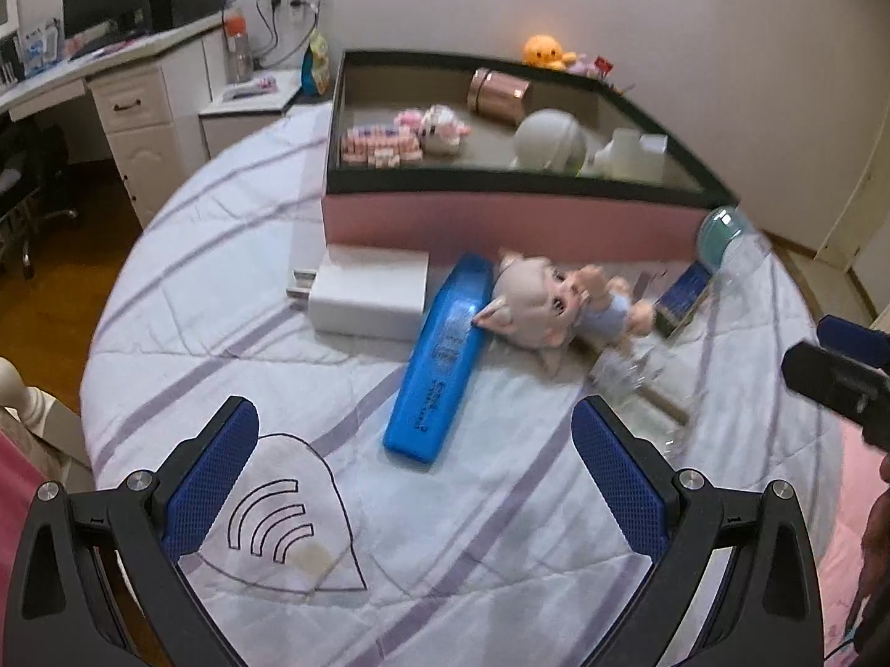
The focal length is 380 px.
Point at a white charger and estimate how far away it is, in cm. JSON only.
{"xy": [367, 291], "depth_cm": 16.1}
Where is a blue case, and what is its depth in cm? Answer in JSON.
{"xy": [442, 359], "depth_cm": 15.0}
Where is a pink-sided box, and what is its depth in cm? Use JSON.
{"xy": [507, 220], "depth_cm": 18.6}
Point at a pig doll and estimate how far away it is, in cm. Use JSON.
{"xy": [550, 304], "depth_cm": 15.2}
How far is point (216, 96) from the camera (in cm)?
106.1
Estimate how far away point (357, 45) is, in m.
1.178
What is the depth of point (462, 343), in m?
0.155
